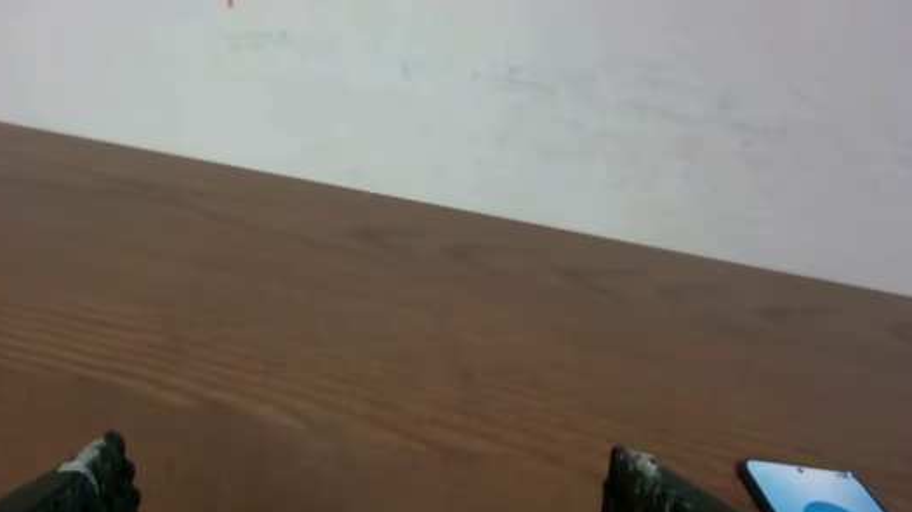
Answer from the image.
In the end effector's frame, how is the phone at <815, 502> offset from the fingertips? Right by 0.252 m, then down by 0.181 m, then forward by 0.161 m
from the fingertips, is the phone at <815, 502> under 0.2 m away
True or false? False
